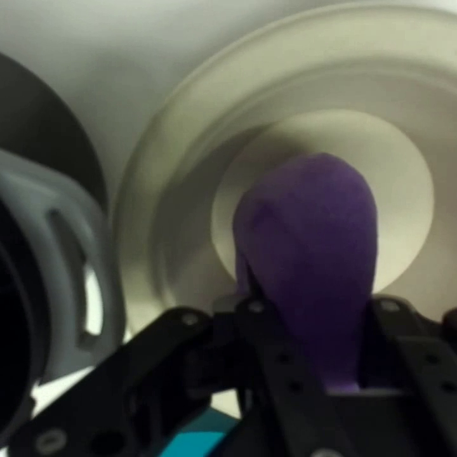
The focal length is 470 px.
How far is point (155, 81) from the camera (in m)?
0.17
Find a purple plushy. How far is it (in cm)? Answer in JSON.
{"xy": [308, 223], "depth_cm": 13.3}
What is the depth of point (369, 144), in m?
0.17
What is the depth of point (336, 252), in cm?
13.1
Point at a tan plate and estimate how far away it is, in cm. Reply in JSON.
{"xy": [355, 34], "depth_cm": 13.9}
